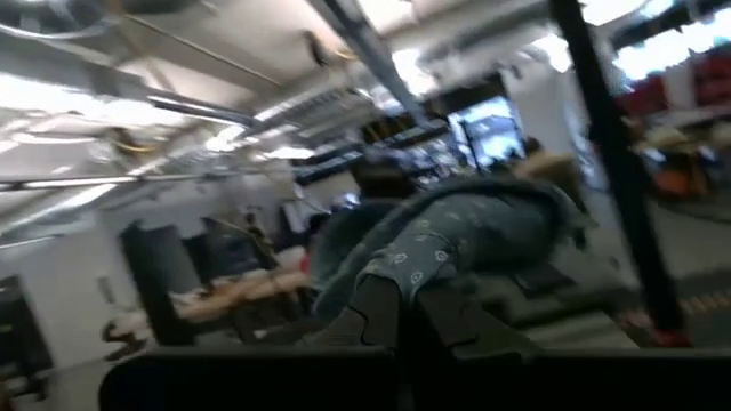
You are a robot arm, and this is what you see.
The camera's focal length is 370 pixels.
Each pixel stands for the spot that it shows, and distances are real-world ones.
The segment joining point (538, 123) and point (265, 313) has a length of 12.0 ft.
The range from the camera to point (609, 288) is 3.4 ft.
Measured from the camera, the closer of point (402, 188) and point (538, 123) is point (402, 188).
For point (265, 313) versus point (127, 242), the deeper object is point (265, 313).
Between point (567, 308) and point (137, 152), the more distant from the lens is point (137, 152).
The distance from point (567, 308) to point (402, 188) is 2.7 ft.
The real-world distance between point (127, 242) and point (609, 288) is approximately 6.8 ft.
